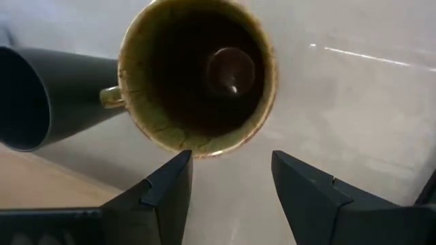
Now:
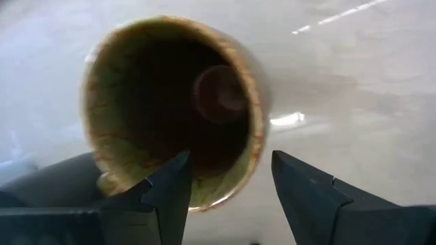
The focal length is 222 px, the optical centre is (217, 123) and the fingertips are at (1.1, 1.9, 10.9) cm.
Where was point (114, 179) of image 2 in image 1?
[124, 99]
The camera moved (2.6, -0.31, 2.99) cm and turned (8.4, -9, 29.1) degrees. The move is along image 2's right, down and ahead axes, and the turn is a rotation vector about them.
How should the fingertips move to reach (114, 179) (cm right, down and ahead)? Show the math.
Same point in image 1: (124, 99)
Lens distortion: small
Corrected for the turn = (124, 99) rotated by (-8.4, 9, -29.1) degrees = (169, 168)
Shift in x = 169 - 114 = 55 px
Pixels from centre = 169 - 217 = -48 px
Depth = (focal length · move right - pixels from centre · move ahead) / shift = (222 · 2.6 - (-48) · 2.99) / 55 = (577.2 - (-143.52)) / 55 = 720.72 / 55 = 13.1 cm
Right of the camera = (x - centre x) · depth / focal length = (114 - 217) · 13.1 / 222 = -6.1 cm
Down from the camera = (y - centre y) · depth / focal length = (179 - 123) · 13.1 / 222 = 3.3 cm
Offset = (right, down, depth) - fingertips = (-6.1, 3.3, 13.1) - (1.1, 1.9, 10.9) = (-7.2, 1.4, 2.2) cm
Between the fingers? no
